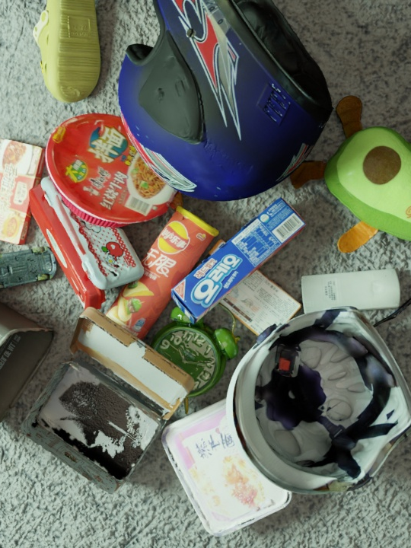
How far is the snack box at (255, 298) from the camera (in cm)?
102.0
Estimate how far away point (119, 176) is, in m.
0.960
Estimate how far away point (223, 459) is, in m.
0.981
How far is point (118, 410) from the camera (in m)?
0.933
